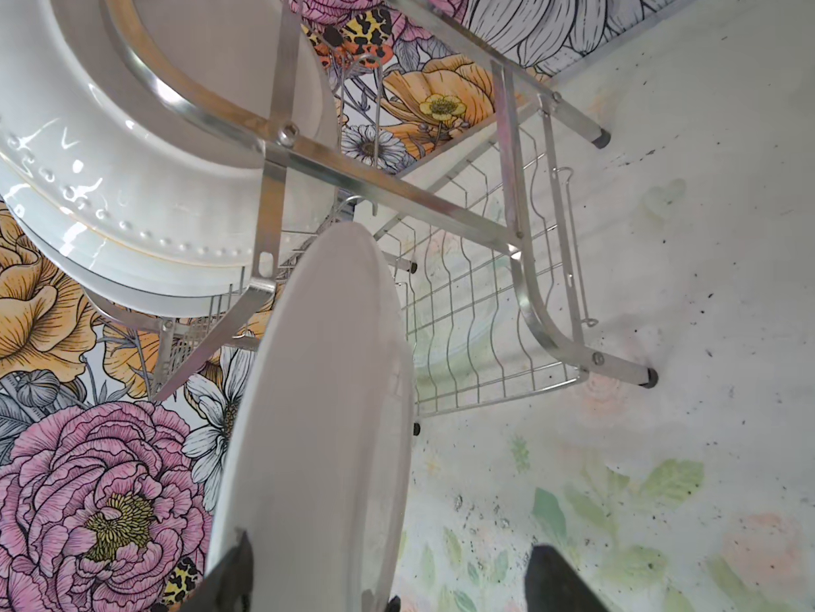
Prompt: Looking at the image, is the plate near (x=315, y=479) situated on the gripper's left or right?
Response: The plate near (x=315, y=479)? left.

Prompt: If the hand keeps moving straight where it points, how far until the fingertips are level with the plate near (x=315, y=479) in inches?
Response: 1.1 inches or so.

